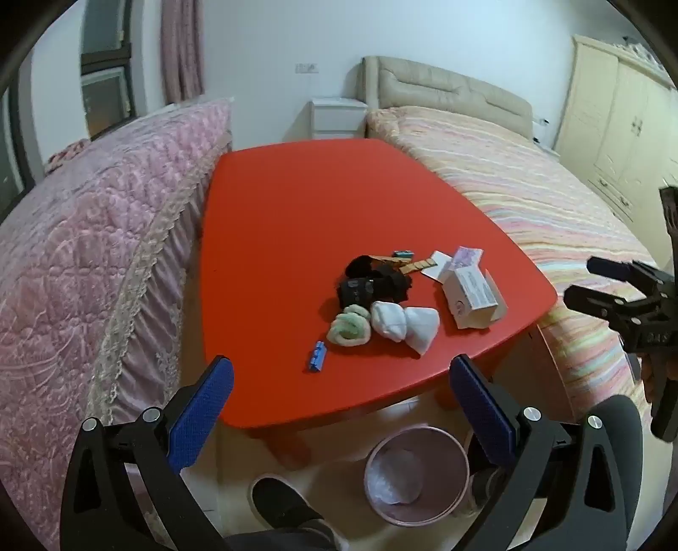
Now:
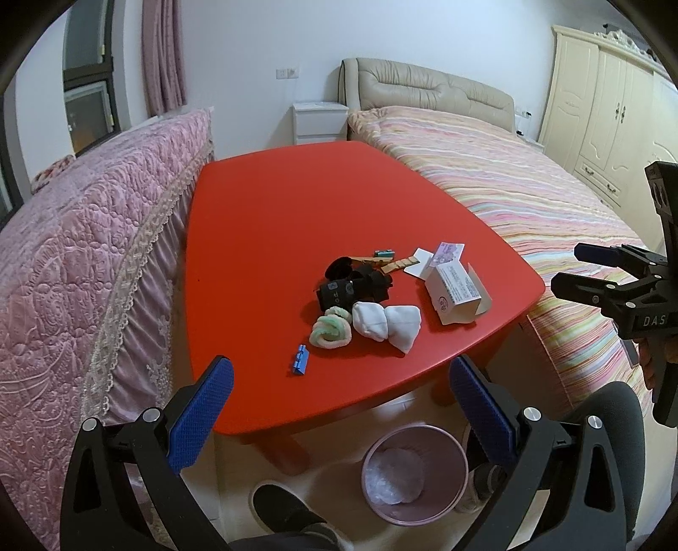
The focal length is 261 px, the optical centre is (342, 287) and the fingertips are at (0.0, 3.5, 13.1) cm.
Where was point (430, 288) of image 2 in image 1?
[447, 292]
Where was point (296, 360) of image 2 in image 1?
[313, 356]
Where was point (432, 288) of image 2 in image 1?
[449, 292]
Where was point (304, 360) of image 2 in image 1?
[322, 357]
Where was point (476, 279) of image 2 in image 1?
[493, 286]
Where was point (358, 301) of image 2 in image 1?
[378, 300]
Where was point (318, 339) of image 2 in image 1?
[337, 337]
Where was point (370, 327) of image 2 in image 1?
[389, 327]
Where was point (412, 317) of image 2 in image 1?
[430, 320]
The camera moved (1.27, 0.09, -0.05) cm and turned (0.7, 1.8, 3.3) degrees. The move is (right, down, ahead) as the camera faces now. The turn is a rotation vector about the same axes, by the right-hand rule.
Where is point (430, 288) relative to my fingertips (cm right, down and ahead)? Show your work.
In image 1: (447, 292)
Lens distortion: small
Without the rotation = (447, 292) rotated by (-0.7, -1.8, -3.3) degrees = (438, 289)
Shift in x = 438 − 430 = 8 px, too small to triangulate
Depth by eye ≈ 30.8 cm
Right of the camera ≈ 10.8 cm
Down from the camera ≈ 0.2 cm
From the fingertips = (right, down, depth) − fingertips = (10.8, 0.2, 30.8) − (0.0, 3.5, 13.1) = (10.8, -3.3, 17.7) cm
Between the fingers? no
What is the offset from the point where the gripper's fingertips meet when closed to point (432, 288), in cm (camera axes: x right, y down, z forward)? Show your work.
In image 1: (449, 292)
Lens distortion: small
Without the rotation = (449, 292) rotated by (-0.7, -1.8, -3.3) degrees = (440, 289)
Shift in x = 440 − 432 = 8 px, too small to triangulate
Depth by eye ≈ 30.4 cm
Right of the camera ≈ 10.9 cm
Down from the camera ≈ 0.2 cm
From the fingertips = (right, down, depth) − fingertips = (10.9, 0.2, 30.4) − (0.0, 3.5, 13.1) = (10.9, -3.3, 17.3) cm
Between the fingers? no
